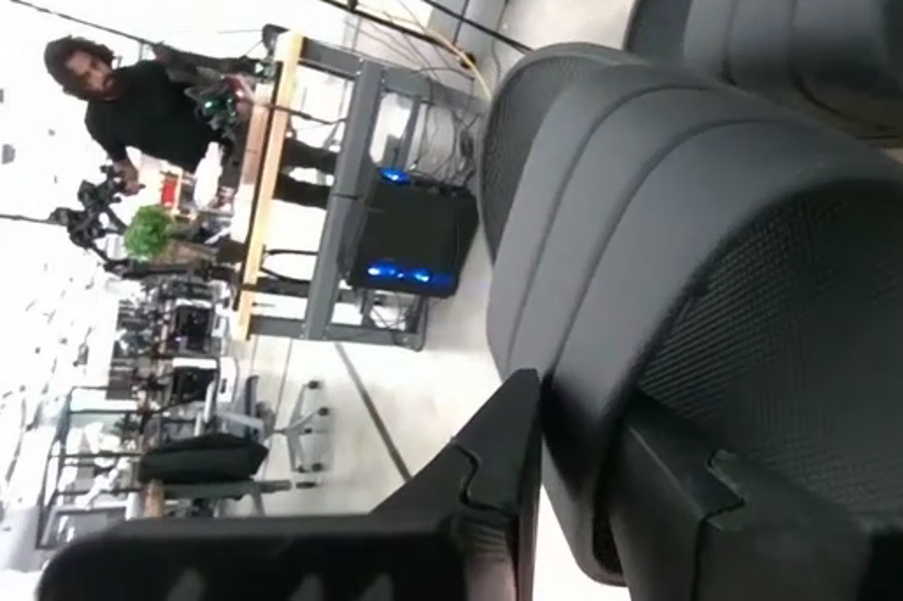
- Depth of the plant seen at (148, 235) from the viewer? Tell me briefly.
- It's about 2.11 m away.
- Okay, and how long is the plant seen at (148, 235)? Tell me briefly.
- Roughly 0.22 m.
